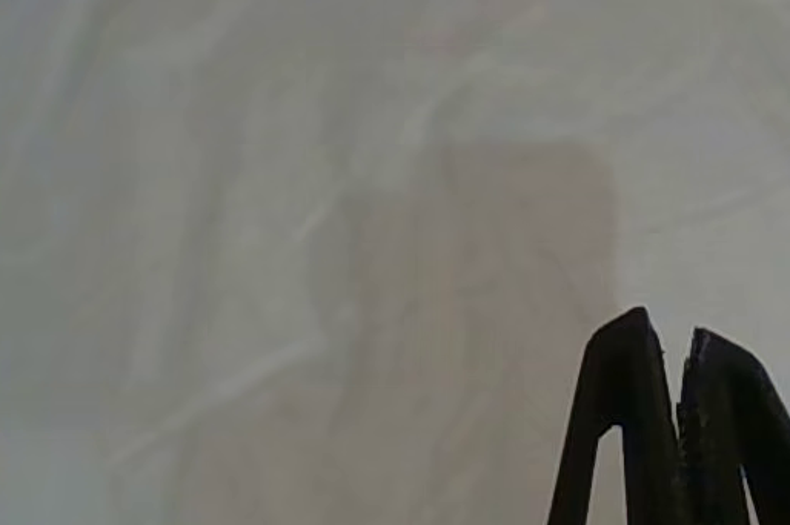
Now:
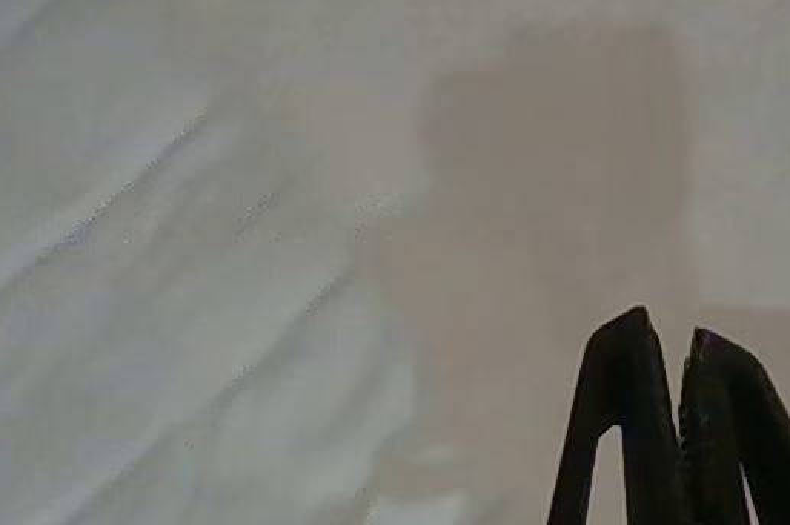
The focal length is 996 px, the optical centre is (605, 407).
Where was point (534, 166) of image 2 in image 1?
out of view
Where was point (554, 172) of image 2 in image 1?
out of view
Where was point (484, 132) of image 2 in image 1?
out of view
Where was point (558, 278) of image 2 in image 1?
out of view
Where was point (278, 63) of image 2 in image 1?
out of view
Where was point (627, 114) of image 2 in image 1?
out of view
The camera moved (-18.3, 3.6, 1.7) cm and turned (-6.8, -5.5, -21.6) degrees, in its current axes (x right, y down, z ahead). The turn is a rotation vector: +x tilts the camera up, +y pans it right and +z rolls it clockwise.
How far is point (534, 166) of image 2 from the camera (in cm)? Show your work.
In image 1: out of view, so can't triangulate
Depth by eye ~ 26.3 cm
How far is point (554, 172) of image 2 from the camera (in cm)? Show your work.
In image 1: out of view, so can't triangulate
Depth by eye ~ 26.2 cm
